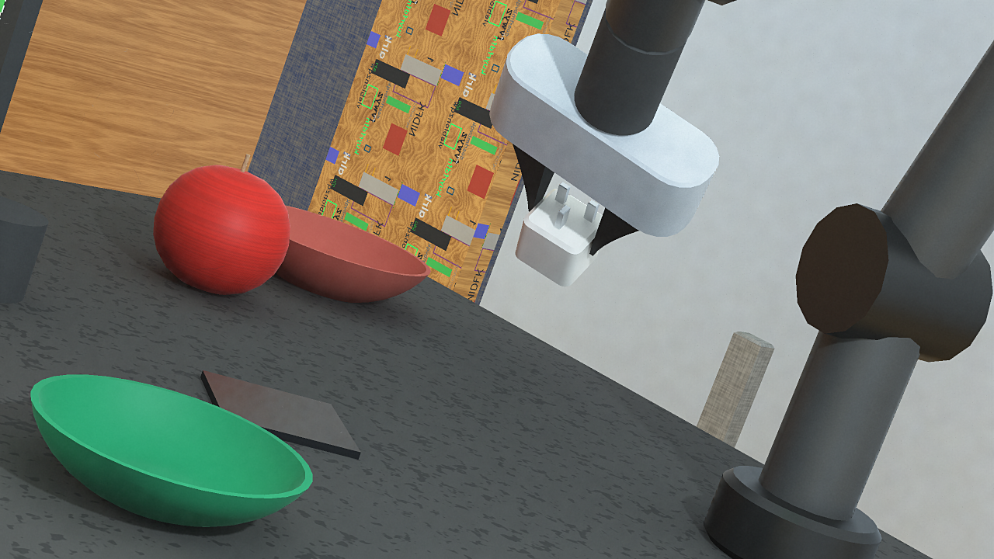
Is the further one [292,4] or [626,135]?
[292,4]

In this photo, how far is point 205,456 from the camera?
29.65 inches

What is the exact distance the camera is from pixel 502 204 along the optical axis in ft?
8.466

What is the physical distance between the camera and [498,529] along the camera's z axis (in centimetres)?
83.4

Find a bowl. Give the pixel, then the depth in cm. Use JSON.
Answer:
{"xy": [166, 450], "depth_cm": 75.1}

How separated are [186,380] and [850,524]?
33.2cm

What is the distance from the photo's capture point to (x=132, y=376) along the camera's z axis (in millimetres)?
857

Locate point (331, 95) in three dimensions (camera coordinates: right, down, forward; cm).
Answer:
(-27.6, -30.6, 313.0)

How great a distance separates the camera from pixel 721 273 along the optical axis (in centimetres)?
464.6

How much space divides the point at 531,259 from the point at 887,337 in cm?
33.6

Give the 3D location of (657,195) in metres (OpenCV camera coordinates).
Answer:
(0.093, -0.049, 1.084)

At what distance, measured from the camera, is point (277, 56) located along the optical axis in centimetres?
148.7

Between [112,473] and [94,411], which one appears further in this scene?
[94,411]

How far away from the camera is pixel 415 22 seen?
2.677m

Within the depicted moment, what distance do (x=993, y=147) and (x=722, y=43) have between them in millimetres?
3995

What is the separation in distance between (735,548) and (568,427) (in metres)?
0.171

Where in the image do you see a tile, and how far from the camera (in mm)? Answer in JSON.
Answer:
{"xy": [283, 414], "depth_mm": 872}

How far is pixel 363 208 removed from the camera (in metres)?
2.705
